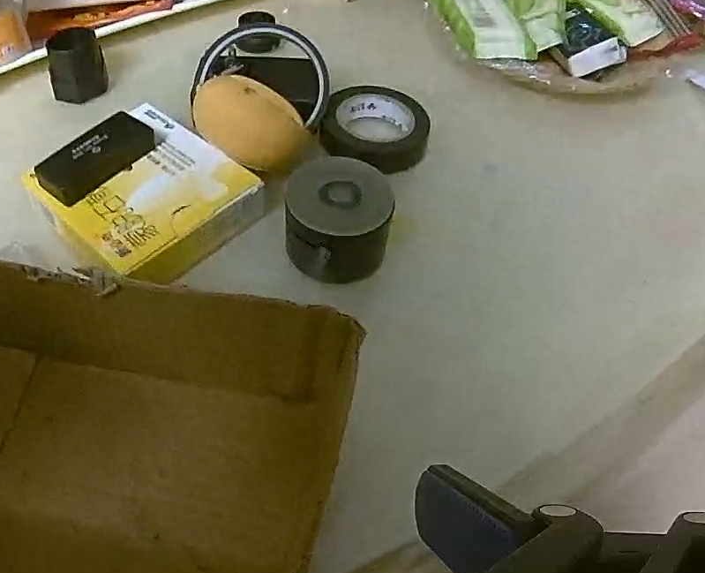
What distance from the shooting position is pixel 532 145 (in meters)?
0.46

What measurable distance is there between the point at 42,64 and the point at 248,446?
1.237 feet

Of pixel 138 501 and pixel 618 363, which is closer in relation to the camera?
pixel 138 501

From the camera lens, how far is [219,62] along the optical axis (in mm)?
412

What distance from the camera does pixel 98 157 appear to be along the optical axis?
0.35 meters

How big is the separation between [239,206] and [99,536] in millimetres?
192

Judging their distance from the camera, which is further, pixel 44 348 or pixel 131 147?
pixel 131 147

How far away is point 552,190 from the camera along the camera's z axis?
432 millimetres

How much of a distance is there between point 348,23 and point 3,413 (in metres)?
0.42

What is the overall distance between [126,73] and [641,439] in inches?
17.28

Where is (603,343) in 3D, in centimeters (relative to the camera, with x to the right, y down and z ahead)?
(14.6, 3.1, 36.2)

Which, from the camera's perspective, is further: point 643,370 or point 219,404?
point 643,370

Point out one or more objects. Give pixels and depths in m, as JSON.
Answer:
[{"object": "table", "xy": [521, 260], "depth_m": 0.391}]

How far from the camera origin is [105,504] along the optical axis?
26.8 centimetres

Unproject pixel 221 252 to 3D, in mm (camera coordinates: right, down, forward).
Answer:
(-74, -20, 373)

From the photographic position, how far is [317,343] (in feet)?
0.89

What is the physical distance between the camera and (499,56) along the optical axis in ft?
1.59

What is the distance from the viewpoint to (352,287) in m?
0.37
